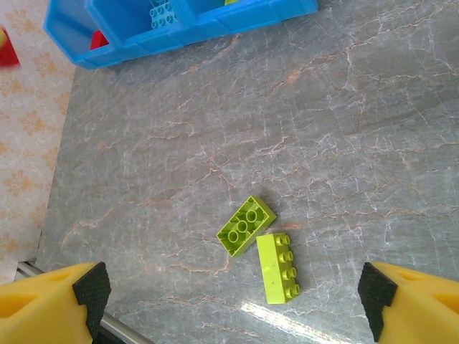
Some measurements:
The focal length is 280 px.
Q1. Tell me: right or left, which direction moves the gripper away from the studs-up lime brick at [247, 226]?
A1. left

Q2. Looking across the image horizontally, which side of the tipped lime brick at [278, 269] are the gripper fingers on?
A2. left

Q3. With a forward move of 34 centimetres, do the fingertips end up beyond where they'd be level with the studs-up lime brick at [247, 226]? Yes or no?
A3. Yes

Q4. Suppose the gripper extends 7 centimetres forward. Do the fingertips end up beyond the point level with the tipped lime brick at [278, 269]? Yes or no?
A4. No

